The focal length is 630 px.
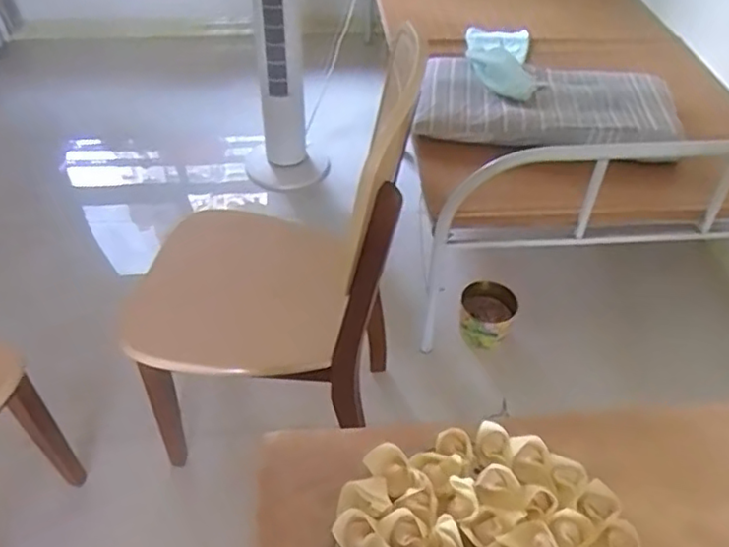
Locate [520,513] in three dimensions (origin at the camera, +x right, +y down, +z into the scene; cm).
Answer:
(13.8, 21.1, 55.9)

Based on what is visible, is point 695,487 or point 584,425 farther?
point 584,425

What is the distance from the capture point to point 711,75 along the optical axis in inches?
85.62

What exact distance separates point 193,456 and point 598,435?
110.9 centimetres

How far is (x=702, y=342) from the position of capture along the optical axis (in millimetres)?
1997

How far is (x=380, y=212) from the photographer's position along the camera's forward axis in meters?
0.90

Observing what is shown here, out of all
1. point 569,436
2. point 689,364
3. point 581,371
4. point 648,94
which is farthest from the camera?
point 581,371

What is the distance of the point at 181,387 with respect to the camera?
1482 millimetres

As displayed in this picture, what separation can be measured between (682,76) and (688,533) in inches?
80.02

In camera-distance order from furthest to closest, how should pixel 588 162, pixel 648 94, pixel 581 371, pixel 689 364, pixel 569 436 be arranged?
pixel 581 371, pixel 689 364, pixel 648 94, pixel 588 162, pixel 569 436

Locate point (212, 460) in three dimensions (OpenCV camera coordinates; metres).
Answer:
(-0.365, 0.448, 1.515)

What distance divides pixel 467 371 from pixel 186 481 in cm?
86.3

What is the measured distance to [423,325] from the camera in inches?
67.09

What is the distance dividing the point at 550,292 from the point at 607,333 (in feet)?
0.77

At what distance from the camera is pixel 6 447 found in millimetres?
1389

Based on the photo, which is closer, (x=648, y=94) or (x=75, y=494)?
(x=75, y=494)

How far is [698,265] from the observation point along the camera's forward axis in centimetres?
200.3

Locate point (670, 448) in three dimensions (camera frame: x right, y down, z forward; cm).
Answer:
(30.3, 17.3, 62.8)

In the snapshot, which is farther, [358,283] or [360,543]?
[358,283]

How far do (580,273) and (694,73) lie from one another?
78.9 centimetres

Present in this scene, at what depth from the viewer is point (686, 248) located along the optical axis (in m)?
2.04

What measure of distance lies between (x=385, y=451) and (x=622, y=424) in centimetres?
25.6

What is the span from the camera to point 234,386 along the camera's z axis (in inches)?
58.47
